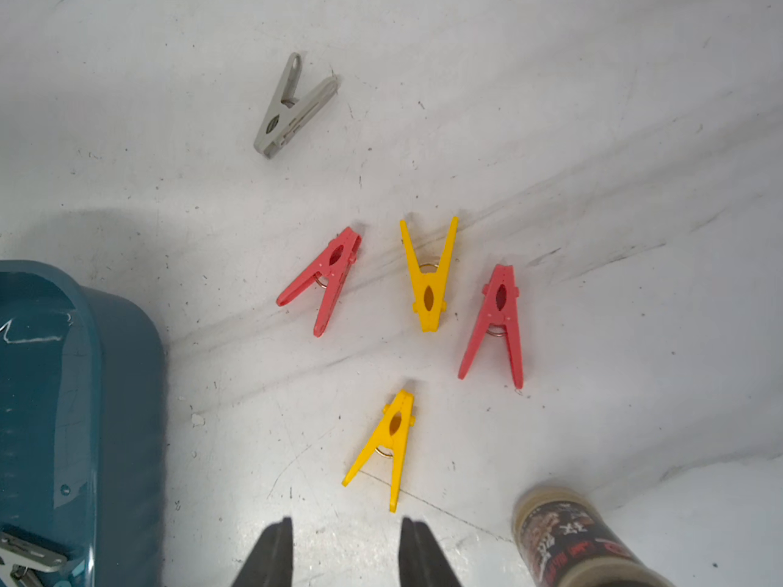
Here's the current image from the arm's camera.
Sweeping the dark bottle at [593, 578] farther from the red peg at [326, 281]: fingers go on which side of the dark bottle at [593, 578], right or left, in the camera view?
left
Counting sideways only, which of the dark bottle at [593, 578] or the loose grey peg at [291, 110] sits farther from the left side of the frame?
the dark bottle
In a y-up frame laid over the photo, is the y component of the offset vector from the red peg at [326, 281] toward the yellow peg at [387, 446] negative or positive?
negative
